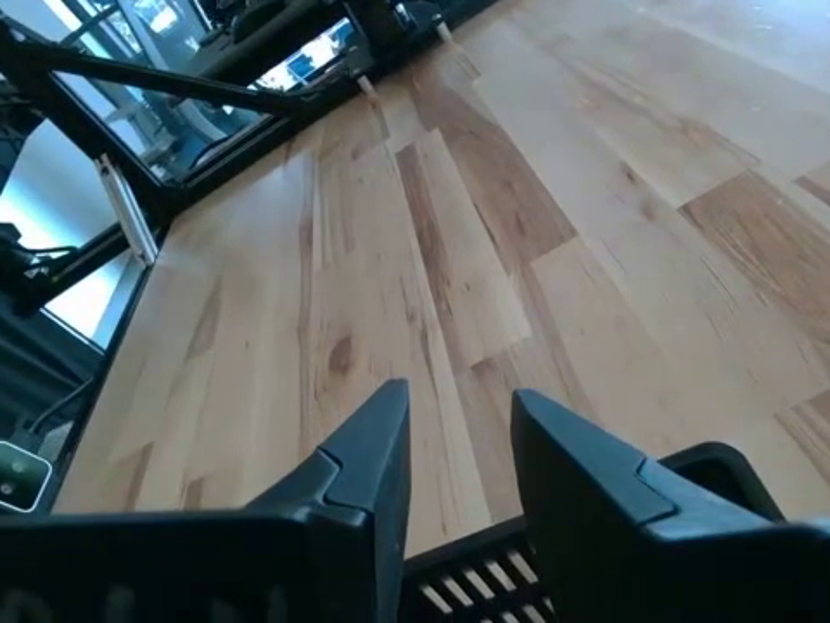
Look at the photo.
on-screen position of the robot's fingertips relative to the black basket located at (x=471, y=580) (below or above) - Above.
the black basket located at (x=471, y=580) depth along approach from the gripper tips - 2.4 cm.
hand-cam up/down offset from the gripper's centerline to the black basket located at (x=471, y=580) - 6.9 cm down.
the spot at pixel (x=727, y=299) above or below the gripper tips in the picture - Above.
